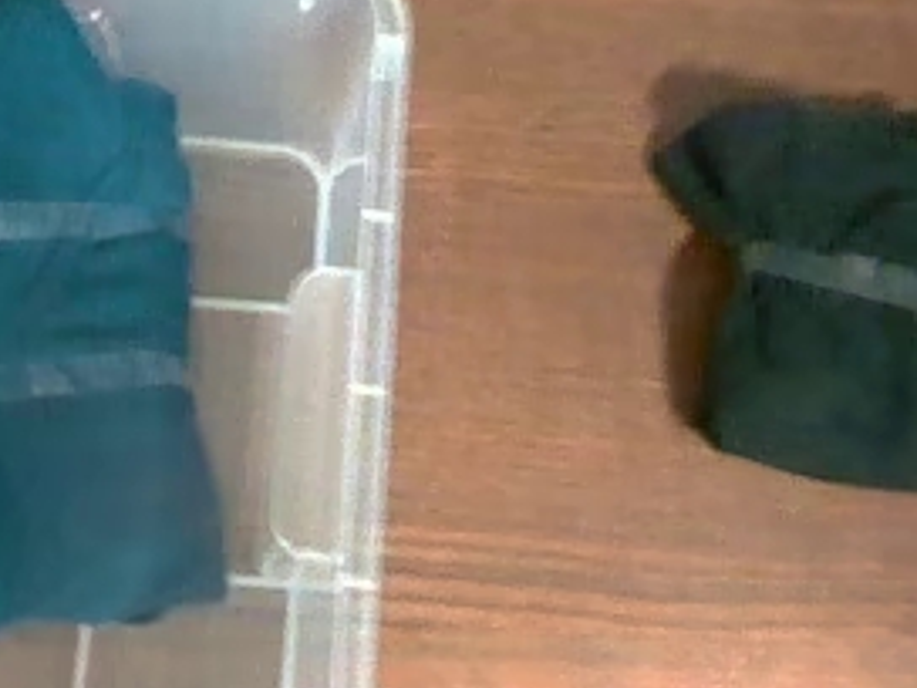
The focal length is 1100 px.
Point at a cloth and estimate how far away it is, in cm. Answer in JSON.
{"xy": [858, 214], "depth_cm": 45.8}
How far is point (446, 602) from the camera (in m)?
0.418
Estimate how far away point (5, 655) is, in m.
0.394
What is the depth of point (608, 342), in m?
0.458
